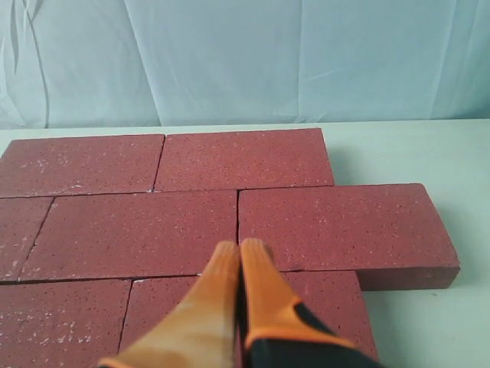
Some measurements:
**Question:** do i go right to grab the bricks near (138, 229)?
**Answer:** No

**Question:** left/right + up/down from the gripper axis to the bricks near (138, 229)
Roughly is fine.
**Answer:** To center the bricks near (138, 229) on the tool axis, the gripper moves 12 cm to the left and 15 cm down.

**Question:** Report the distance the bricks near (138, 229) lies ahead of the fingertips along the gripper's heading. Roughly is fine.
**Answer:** The approach depth from the fingertips to the bricks near (138, 229) is about 30 cm.

